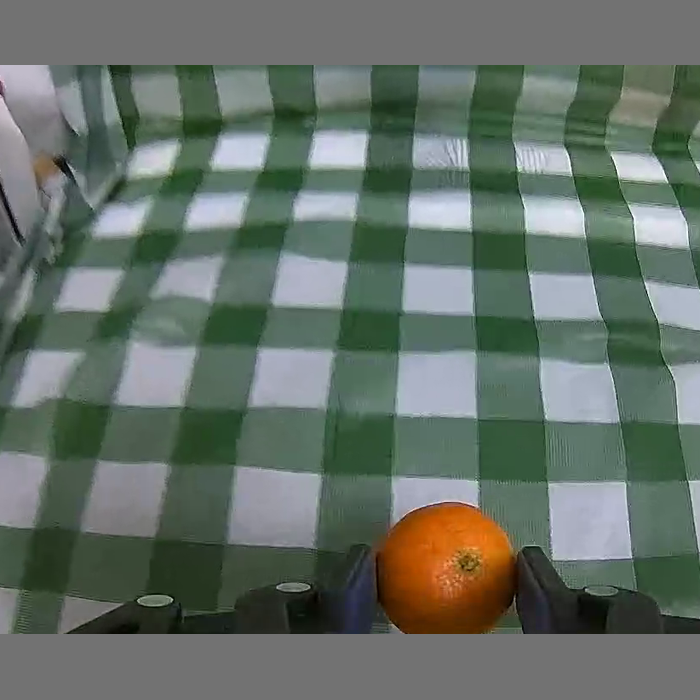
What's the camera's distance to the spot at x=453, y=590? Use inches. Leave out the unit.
5.4
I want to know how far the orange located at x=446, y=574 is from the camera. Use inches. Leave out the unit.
5.4
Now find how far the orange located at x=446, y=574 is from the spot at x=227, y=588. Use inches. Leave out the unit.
4.2
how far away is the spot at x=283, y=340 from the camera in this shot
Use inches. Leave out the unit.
11.1
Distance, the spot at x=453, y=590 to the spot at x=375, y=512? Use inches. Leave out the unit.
3.8
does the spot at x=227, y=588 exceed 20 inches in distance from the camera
No
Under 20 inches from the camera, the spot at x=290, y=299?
Yes
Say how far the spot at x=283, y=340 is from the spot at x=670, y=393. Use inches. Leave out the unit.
6.9
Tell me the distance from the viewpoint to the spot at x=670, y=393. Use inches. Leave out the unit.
10.1
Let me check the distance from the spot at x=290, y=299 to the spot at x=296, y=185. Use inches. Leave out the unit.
3.6
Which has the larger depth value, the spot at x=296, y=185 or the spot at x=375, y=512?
spot at x=296, y=185
